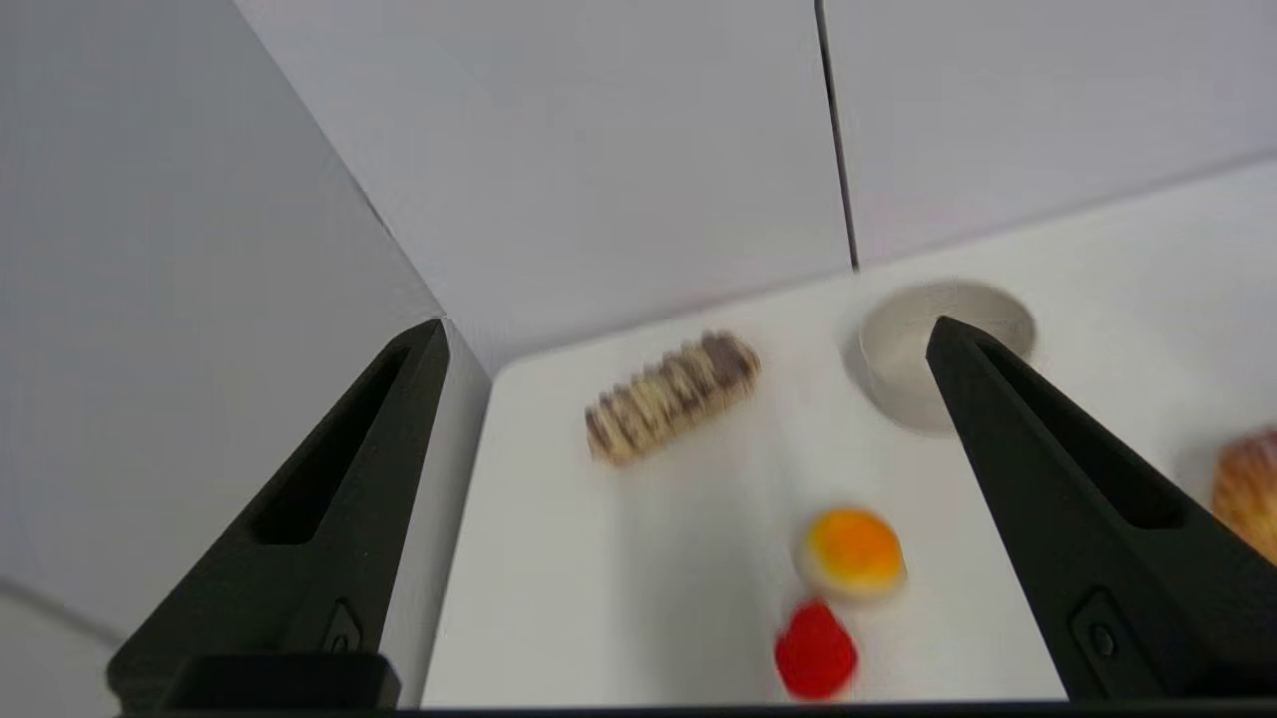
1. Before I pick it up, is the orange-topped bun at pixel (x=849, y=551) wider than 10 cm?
no
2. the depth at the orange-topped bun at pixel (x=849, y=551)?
15 in
